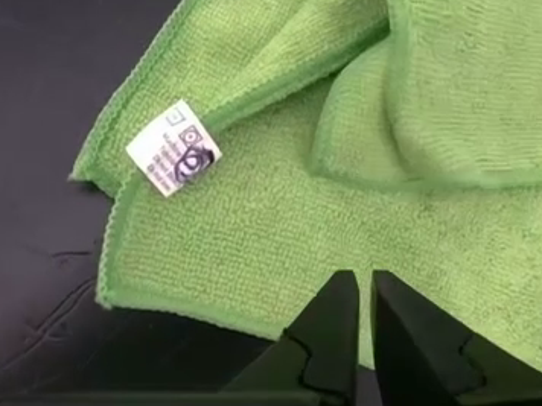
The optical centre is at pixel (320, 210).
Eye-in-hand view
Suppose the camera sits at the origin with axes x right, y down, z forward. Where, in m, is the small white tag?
[-0.042, -0.017, 0.141]
